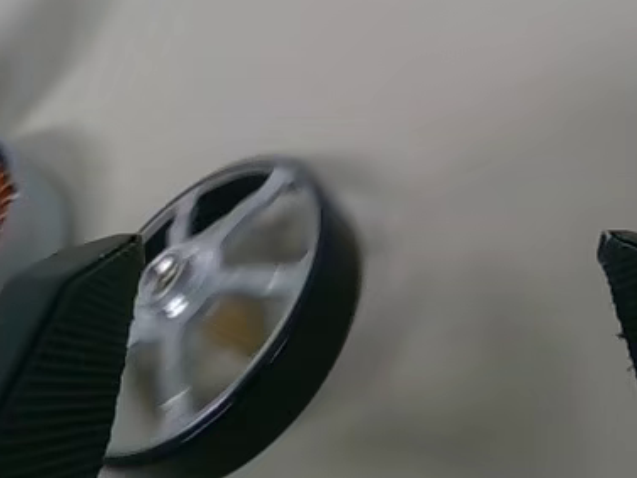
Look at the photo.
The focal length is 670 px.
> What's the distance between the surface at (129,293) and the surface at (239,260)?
0.067 m
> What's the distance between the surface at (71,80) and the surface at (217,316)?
0.159 m
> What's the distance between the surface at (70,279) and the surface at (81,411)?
0.015 m
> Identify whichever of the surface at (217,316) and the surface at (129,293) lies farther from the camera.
the surface at (217,316)
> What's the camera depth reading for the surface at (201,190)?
0.169 m
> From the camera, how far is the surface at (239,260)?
0.162 m
